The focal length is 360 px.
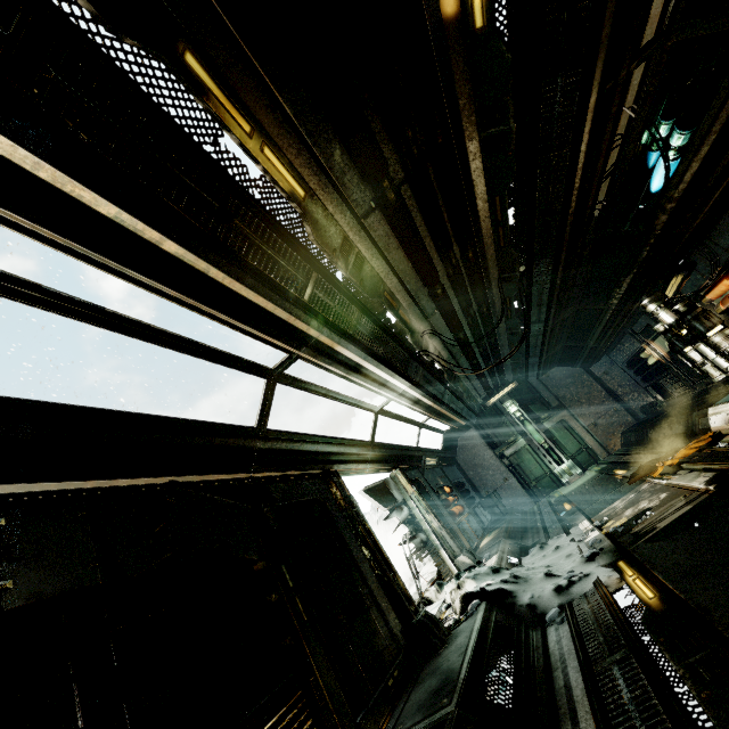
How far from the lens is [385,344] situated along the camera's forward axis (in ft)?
19.5

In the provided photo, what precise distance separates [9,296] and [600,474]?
1454 cm

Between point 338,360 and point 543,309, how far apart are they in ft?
20.4

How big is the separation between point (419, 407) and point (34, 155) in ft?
27.5

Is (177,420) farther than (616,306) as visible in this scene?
No

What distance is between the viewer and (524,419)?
52.2 feet

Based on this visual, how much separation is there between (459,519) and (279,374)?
8762mm

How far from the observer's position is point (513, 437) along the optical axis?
16328 mm

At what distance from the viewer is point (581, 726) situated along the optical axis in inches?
105

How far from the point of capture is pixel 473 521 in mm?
12656

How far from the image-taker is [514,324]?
32.6 ft

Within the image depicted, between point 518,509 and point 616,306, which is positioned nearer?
point 616,306

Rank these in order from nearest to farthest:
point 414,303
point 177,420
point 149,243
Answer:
point 149,243 < point 177,420 < point 414,303

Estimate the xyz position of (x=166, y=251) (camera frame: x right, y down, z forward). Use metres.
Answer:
(-1.39, -0.79, 2.55)

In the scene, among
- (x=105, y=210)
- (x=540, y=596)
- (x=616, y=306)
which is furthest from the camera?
(x=616, y=306)

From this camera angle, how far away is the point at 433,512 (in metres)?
8.70

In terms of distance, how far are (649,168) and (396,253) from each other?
4.54 metres

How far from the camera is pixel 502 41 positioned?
3.22 m

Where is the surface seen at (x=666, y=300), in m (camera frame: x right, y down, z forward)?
(6.17, -1.31, 7.44)

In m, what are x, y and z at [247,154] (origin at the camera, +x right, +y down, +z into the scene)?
(-0.91, -1.64, 2.85)

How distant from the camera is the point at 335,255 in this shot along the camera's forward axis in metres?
4.13

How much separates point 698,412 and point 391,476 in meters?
7.14

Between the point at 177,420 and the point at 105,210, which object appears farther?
the point at 177,420
